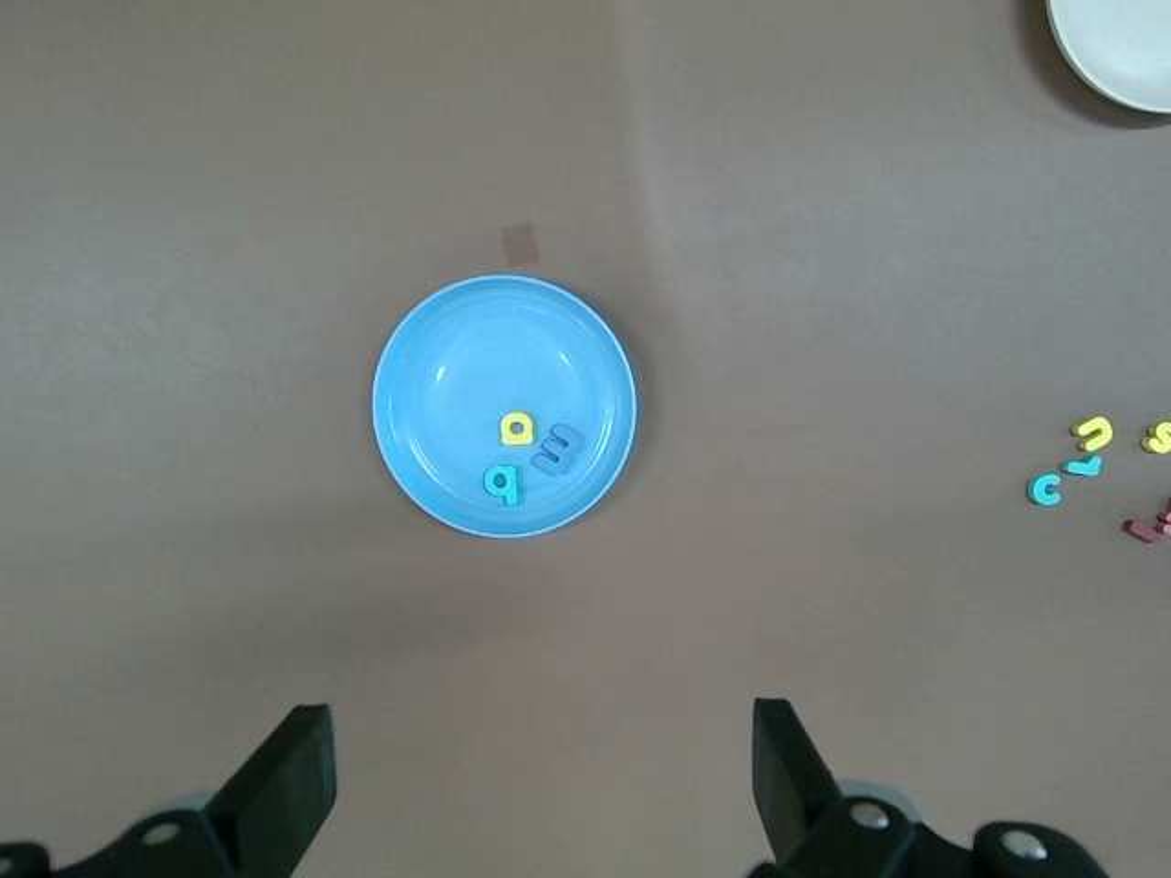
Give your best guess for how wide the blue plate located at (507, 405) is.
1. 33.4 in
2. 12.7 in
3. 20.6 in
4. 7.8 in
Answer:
4
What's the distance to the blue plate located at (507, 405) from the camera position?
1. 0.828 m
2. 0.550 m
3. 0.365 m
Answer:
2
